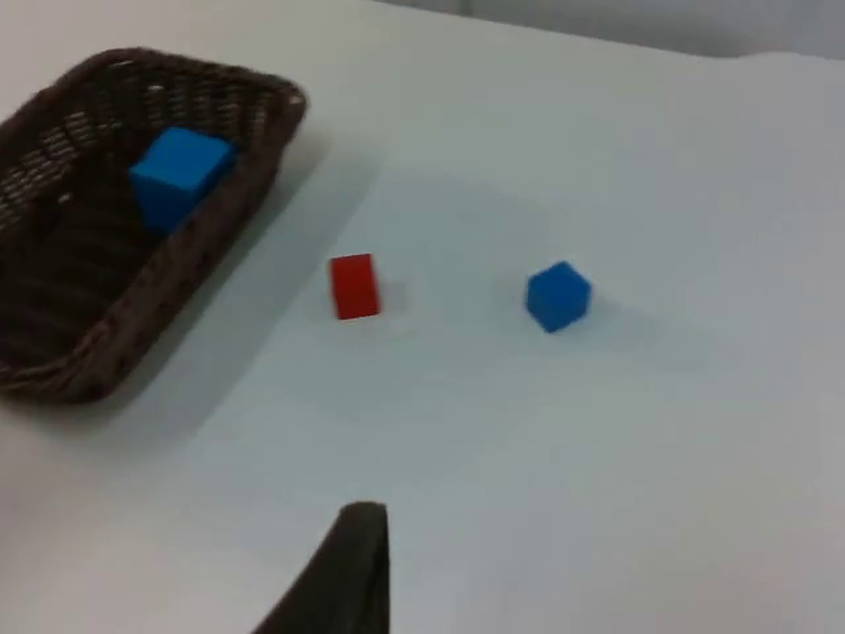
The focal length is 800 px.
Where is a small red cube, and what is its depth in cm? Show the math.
Position in the image: (353, 285)
Edges: (350, 255), (358, 318)
Size in pixels = √((358 - 350)² + (318 - 255)²) = 64 px
Actual size ≈ 4.1 cm
Distance from the camera = focal length × actual size / size in pixels = 800 × 4.1 / 64 = 51.2 cm
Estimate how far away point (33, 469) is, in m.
0.466
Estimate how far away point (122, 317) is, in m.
0.449
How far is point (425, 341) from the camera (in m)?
0.508
